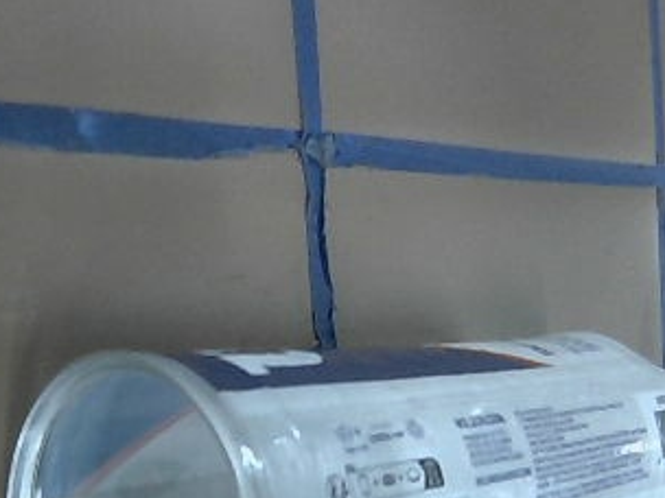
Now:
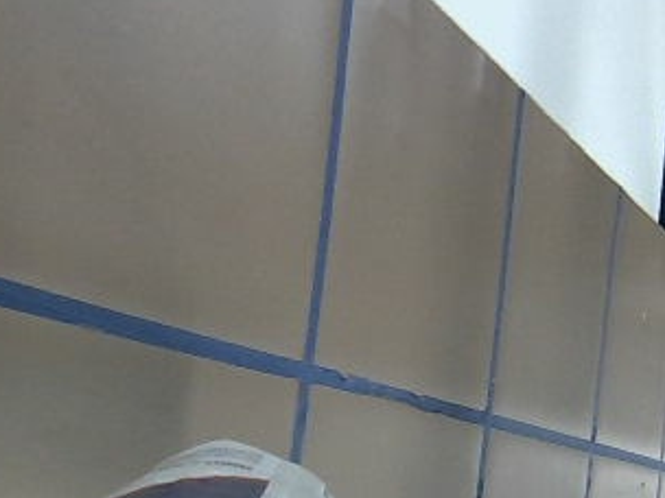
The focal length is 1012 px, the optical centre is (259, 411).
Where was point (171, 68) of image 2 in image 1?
out of view
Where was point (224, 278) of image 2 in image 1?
[578, 87]
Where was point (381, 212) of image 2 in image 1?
out of view
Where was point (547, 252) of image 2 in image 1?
out of view
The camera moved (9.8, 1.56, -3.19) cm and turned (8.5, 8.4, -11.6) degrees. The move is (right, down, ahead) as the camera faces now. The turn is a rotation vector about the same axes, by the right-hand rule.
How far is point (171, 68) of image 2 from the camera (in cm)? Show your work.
Same point in image 1: out of view, so can't triangulate
Depth by eye ~ 42.1 cm
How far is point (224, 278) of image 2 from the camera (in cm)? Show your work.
Same point in image 1: (578, 87)
Lens distortion: small
Corrected for the turn = (578, 87) rotated by (-8.5, -8.4, 11.6) degrees = (454, 305)
Disparity in x = 454 - 224 = 230 px
Pixels from centre = 454 - 259 = 195 px
Depth = (focal length * move right - pixels from centre * move ahead) / disparity = (1012 * 9.8 - 195 * (-3.19)) / 230 = (9917.6 - (-622.05)) / 230 = 10539.65 / 230 = 45.8 cm
